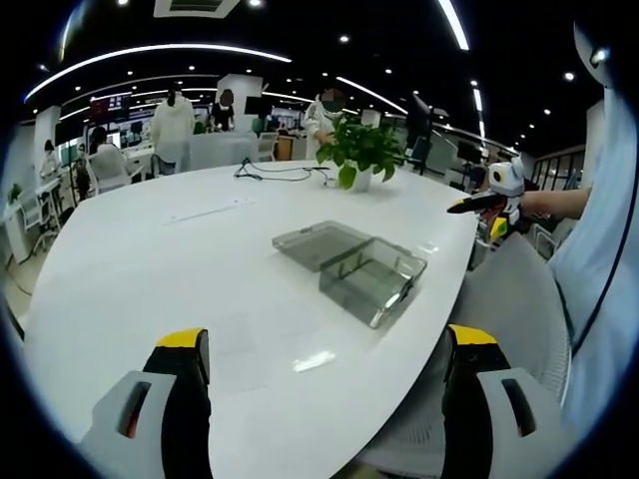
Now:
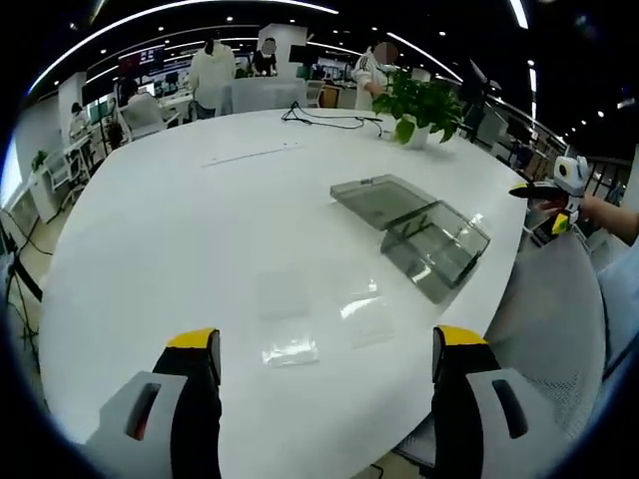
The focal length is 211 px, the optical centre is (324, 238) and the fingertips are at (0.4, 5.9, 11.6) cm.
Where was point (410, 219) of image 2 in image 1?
[346, 258]
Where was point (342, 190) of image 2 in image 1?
[284, 240]
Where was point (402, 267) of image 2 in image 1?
[340, 302]
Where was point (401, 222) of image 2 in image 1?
[336, 262]
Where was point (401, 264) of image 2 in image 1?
[338, 300]
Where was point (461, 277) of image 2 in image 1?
[398, 302]
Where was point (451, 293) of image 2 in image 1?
[391, 317]
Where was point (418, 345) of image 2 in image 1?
[361, 368]
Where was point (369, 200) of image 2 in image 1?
[309, 246]
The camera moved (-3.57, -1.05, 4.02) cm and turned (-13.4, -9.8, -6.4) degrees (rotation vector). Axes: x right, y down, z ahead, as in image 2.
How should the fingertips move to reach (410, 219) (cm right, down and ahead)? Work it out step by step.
Same point in image 1: (346, 258)
Lens distortion: too large to triangulate
Depth ≈ 29.6 cm
Right of the camera ≈ 12.9 cm
Down from the camera ≈ -2.8 cm
From the fingertips = (right, down, depth) - fingertips = (12.9, -2.8, 29.6) - (0.4, 5.9, 11.6) = (12.5, -8.7, 18.0) cm
Between the fingers? no
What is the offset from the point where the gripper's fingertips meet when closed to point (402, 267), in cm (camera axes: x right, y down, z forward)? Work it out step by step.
Same point in image 1: (340, 302)
Lens distortion: too large to triangulate
Depth ≈ 26.0 cm
Right of the camera ≈ 10.2 cm
Down from the camera ≈ 3.9 cm
From the fingertips = (right, down, depth) - fingertips = (10.2, 3.9, 26.0) - (0.4, 5.9, 11.6) = (9.8, -2.0, 14.4) cm
Between the fingers? no
